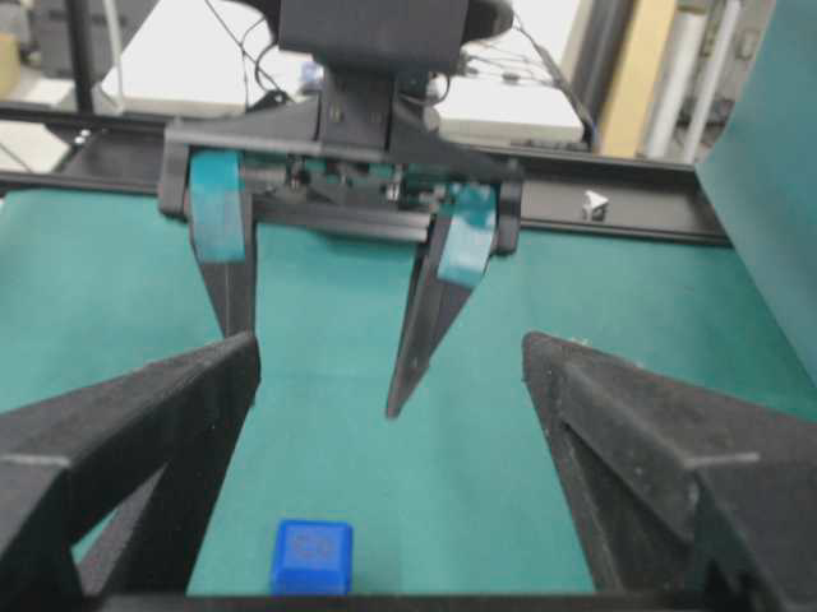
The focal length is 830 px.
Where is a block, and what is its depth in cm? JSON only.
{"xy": [313, 556], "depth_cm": 40.3}
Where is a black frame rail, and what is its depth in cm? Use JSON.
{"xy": [612, 212], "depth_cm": 83.8}
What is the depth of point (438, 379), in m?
0.60
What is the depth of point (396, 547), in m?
0.47
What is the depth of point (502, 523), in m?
0.50
